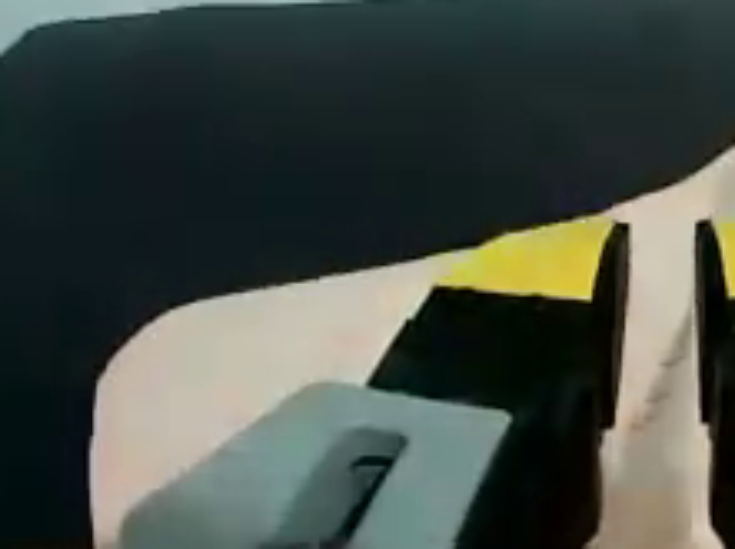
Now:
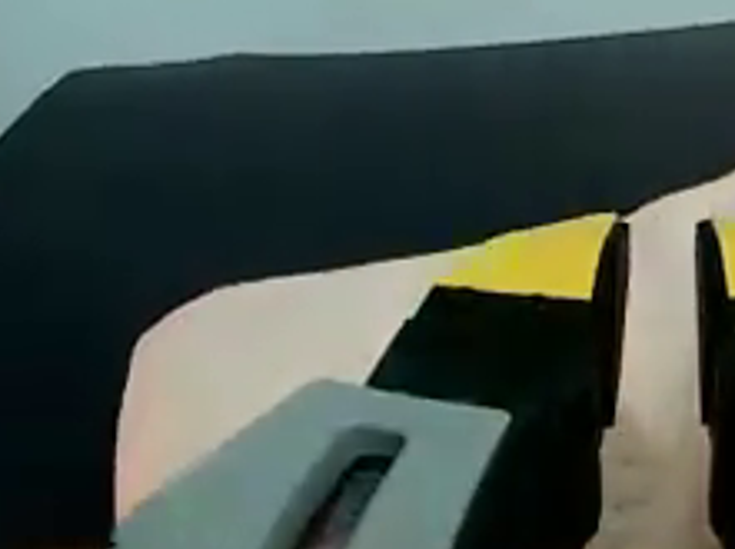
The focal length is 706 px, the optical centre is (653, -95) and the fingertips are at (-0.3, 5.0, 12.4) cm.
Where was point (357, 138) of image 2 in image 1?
[318, 115]
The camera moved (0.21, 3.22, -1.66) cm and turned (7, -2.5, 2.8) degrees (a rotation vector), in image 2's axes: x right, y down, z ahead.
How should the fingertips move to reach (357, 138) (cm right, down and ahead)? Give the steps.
In image 1: (318, 115)
Lens distortion: noticeable, but triangulation still works here
With the camera's turn undone = (318, 115) rotated by (-7, 2.5, -2.8) degrees = (353, 224)
Disparity in y = 224 − 138 = 86 px
Pixels from centre = 224 − (-95) = 319 px
Depth = (focal length × move down − pixels from centre × move ahead) ÷ disparity = (706 × 3.22 − 319 × (-1.66)) ÷ 86 = (2273.32 − (-529.54)) ÷ 86 = 2802.86 ÷ 86 = 32.6 cm
Right of the camera ≈ -15.2 cm
Down from the camera ≈ 12.0 cm
Offset = (right, down, depth) − fingertips = (-15.2, 12.0, 32.6) − (-0.3, 5.0, 12.4) = (-14.9, 7.0, 20.2) cm
Between the fingers? no
